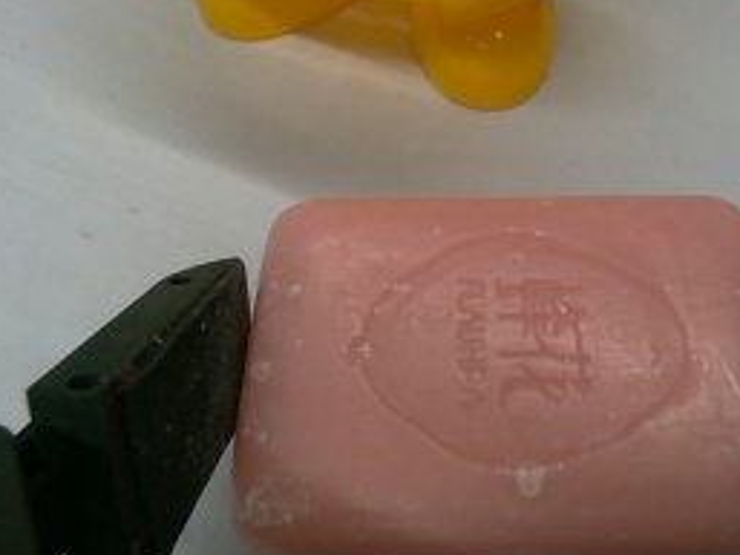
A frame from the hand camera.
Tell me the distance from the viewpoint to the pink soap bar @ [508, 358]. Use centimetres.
7 cm
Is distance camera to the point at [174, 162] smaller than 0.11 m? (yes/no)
no
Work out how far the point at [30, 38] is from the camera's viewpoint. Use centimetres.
16 cm
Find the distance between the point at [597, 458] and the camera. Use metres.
0.07 m
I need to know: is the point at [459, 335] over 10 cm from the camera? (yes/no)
no
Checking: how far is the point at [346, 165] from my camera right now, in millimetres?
136 mm
